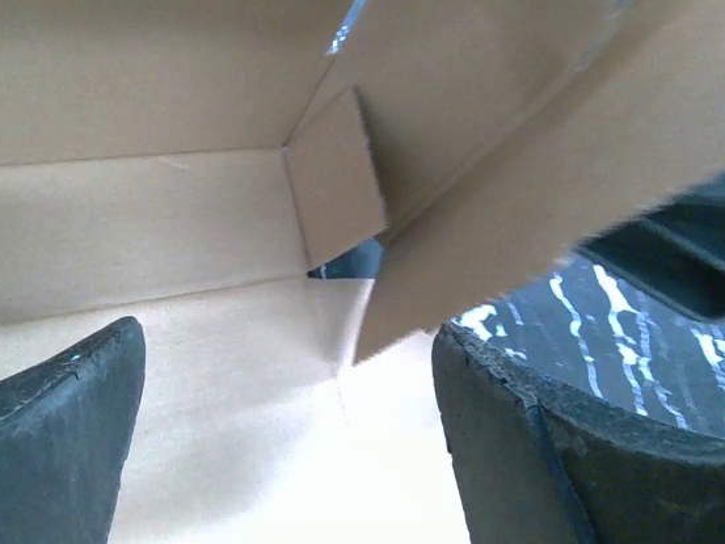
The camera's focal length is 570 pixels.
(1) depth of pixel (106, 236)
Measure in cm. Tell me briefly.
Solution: Pixel (106, 236) appears at a camera distance of 20.7 cm.
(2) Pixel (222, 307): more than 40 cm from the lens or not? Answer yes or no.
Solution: no
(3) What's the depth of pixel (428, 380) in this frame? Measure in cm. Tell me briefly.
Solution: Pixel (428, 380) has a depth from the camera of 25.4 cm.
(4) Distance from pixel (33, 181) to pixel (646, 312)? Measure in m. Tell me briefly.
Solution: The direct distance between pixel (646, 312) and pixel (33, 181) works out to 0.316 m.
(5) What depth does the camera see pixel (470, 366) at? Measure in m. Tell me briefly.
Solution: The camera sees pixel (470, 366) at a depth of 0.122 m.
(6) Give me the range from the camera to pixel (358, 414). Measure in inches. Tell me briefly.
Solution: Seen from the camera, pixel (358, 414) lies at a depth of 9.2 in.
